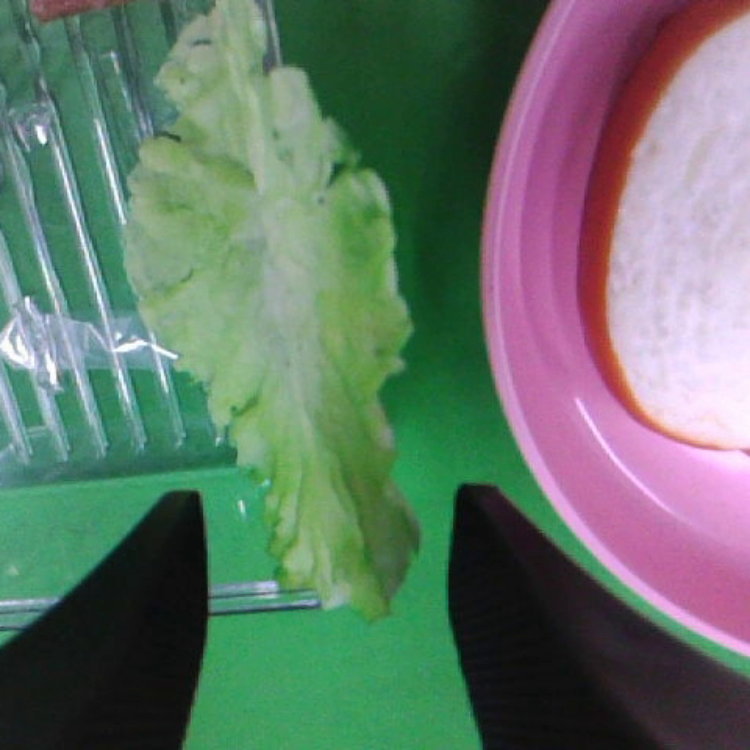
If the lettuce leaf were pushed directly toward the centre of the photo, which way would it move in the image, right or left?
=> right
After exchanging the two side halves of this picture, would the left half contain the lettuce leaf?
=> no
